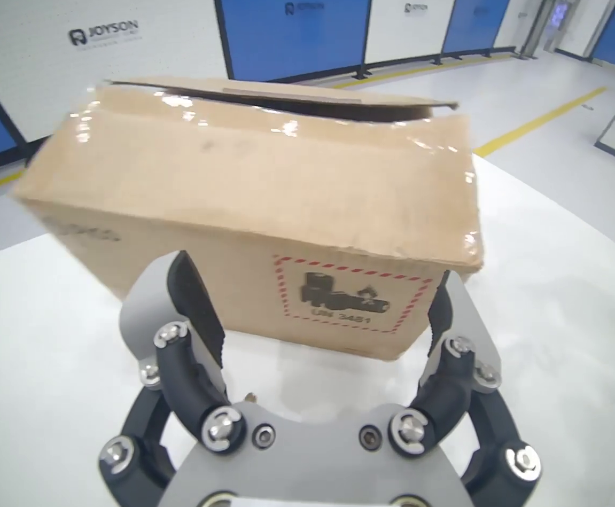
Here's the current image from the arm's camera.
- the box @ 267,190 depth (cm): 16.6
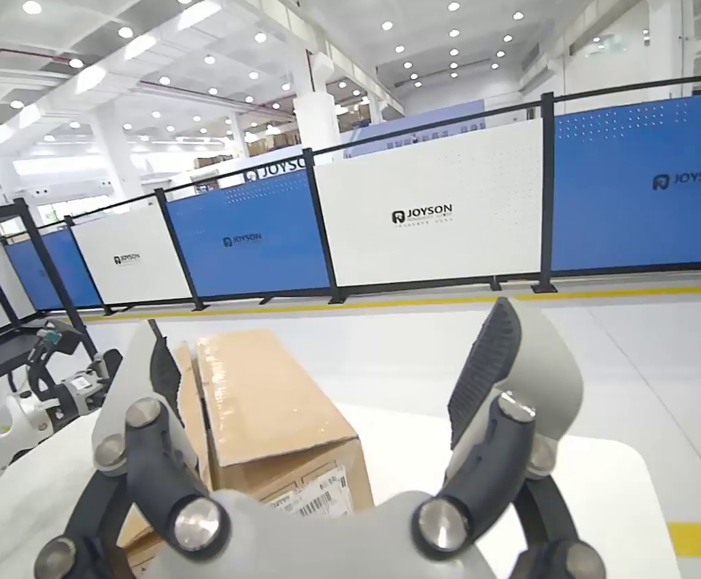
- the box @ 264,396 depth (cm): 36.2
